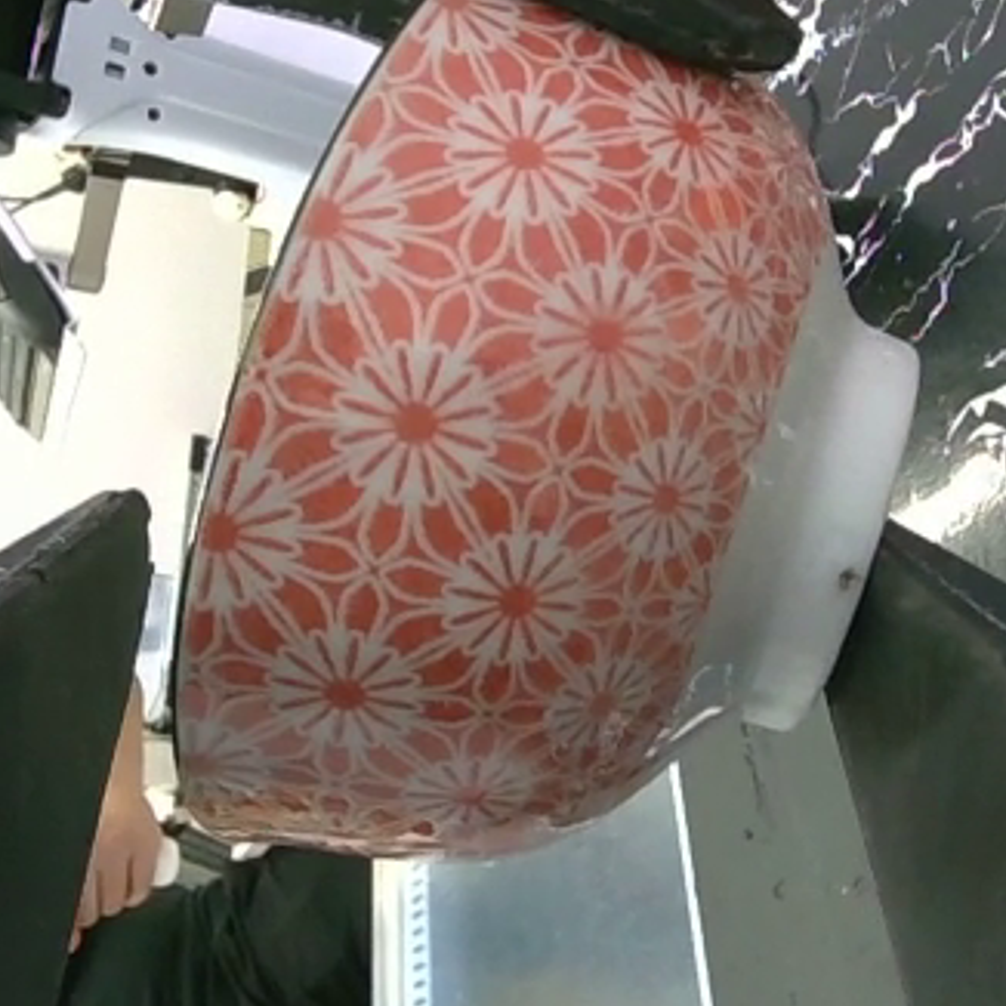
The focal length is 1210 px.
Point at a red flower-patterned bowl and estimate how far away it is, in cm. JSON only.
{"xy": [569, 424], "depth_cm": 10.4}
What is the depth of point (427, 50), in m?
0.111
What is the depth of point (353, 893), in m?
1.031
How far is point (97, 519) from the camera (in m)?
0.131
